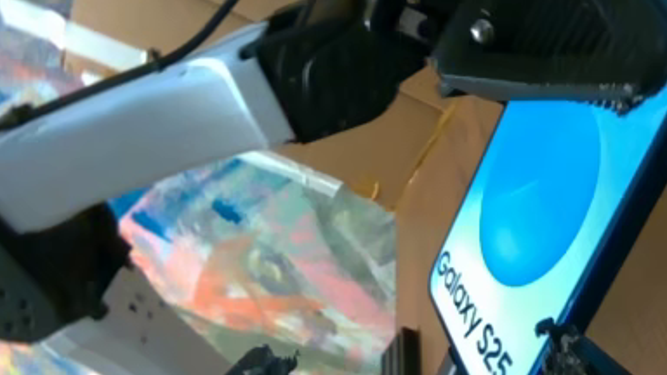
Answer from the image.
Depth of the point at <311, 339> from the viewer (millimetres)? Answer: Its depth is about 1270 mm.
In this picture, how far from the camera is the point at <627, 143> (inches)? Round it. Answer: The camera is 5 in from the point at <627, 143>.
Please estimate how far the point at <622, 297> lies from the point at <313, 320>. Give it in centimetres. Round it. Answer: ~93 cm
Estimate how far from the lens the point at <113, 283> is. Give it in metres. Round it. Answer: Close to 0.41 m.
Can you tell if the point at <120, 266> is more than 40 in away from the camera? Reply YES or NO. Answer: NO
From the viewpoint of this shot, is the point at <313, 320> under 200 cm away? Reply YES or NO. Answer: YES
